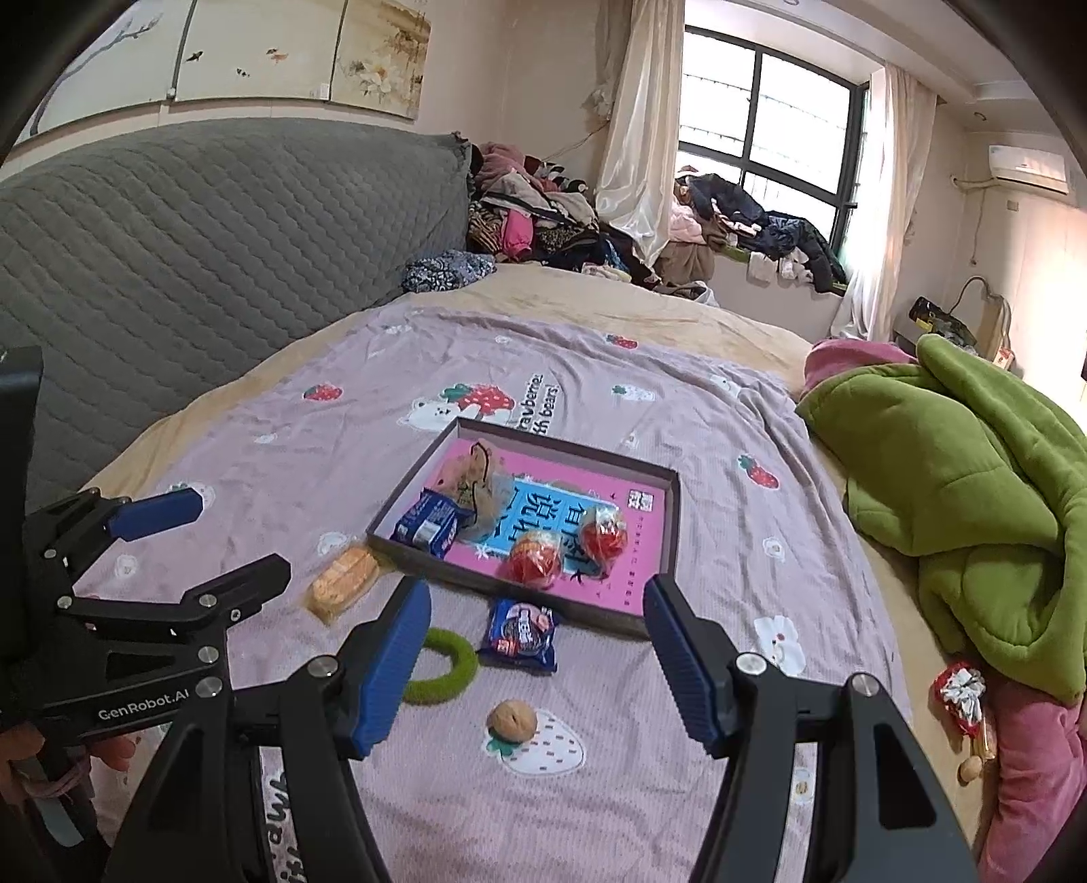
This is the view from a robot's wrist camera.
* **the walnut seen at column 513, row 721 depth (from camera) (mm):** 264
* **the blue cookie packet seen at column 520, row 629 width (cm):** 5.6
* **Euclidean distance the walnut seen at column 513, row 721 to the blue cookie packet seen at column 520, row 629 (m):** 0.086
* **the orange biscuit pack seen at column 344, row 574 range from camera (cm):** 35.0
